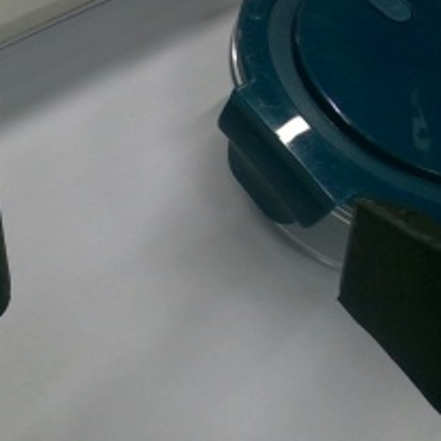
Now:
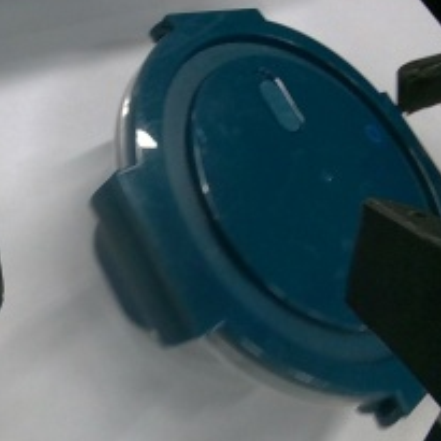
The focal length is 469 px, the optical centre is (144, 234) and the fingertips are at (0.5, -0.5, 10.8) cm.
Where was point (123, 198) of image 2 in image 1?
[243, 109]
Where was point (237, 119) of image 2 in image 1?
[342, 23]
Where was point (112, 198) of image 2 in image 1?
[235, 113]
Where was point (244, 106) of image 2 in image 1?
[346, 11]
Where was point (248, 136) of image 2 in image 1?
[355, 35]
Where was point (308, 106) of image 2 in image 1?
out of view
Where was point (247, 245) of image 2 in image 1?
[370, 126]
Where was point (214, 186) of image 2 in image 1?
[326, 82]
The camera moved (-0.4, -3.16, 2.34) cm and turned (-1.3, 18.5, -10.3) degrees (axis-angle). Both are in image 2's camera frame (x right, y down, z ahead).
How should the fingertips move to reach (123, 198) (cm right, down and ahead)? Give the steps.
In image 1: (243, 109)
Lens distortion: small
Without the rotation = (243, 109) rotated by (1.3, -18.5, 10.3) degrees = (112, 106)
Disparity in y = 106 − 198 = -92 px
Pixels from centre = 106 − 234 = -128 px
Depth = (focal length × move down − pixels from centre × move ahead) ÷ disparity = (469 × (-3.16) − (-128) × 2.34) ÷ (-92) = (-1482.04 − (-299.52)) ÷ (-92) = -1182.52 ÷ (-92) = 12.9 cm
Right of the camera = (x − centre x) × depth ÷ focal length = (123 − 144) × 12.9 ÷ 469 = -0.6 cm
Down from the camera = (y − centre y) × depth ÷ focal length = (198 − 234) × 12.9 ÷ 469 = -1.0 cm
From the fingertips = (right, down, depth) − fingertips = (-0.6, -1.0, 12.9) − (0.5, -0.5, 10.8) = (-1.1, -0.5, 2.1) cm
Between the fingers? no
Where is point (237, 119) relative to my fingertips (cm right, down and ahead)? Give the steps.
In image 1: (342, 23)
Lens distortion: small
Without the rotation = (342, 23) rotated by (1.3, -18.5, 10.3) degrees = (213, 52)
Disparity in y = 52 − 119 = -67 px
Pixels from centre = 52 − 234 = -182 px
Depth = (focal length × move down − pixels from centre × move ahead) ÷ disparity = (469 × (-3.16) − (-182) × 2.34) ÷ (-67) = (-1482.04 − (-425.88)) ÷ (-67) = -1056.16 ÷ (-67) = 15.8 cm
Right of the camera = (x − centre x) × depth ÷ focal length = (237 − 144) × 15.8 ÷ 469 = 3.1 cm
Down from the camera = (y − centre y) × depth ÷ focal length = (119 − 234) × 15.8 ÷ 469 = -3.9 cm
From the fingertips = (right, down, depth) − fingertips = (3.1, -3.9, 15.8) − (0.5, -0.5, 10.8) = (2.6, -3.4, 5.0) cm
Between the fingers? no
